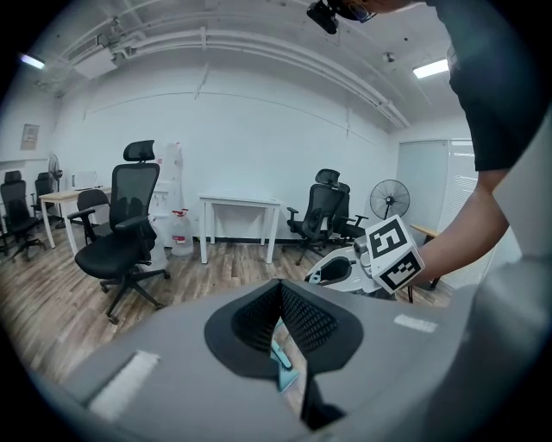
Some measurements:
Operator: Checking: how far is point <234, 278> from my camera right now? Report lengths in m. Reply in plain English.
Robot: 1.18 m, roughly.
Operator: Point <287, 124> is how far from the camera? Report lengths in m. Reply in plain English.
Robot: 1.59 m, roughly.
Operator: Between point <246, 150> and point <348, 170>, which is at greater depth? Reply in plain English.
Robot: Looks like point <348, 170>.
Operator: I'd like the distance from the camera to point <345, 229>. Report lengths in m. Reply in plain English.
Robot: I'd say 1.83 m.
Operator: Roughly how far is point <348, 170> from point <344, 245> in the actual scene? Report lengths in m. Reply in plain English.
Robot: About 1.30 m, straight-line.
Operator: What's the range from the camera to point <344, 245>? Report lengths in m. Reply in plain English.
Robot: It's roughly 2.02 m from the lens.
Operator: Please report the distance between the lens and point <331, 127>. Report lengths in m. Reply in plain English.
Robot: About 1.75 m.
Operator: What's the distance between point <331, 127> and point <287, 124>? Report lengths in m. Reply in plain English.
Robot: Estimated: 0.76 m.
